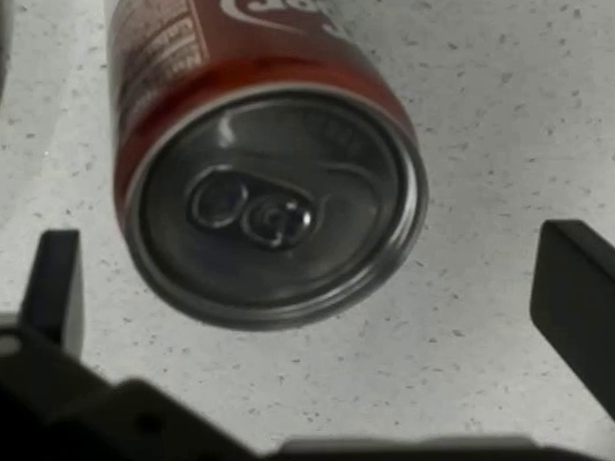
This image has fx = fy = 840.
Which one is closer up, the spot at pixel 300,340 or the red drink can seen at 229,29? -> The red drink can seen at 229,29.
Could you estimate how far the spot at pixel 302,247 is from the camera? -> Around 0.156 meters.
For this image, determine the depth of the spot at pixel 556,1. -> Around 0.258 meters.
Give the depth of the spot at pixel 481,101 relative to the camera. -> Around 0.274 meters.
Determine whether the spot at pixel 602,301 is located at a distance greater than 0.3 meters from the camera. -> No.
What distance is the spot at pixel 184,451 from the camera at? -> Around 0.086 meters.
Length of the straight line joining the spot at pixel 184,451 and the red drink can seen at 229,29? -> Around 0.087 meters.
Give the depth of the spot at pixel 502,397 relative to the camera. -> Around 0.365 meters.
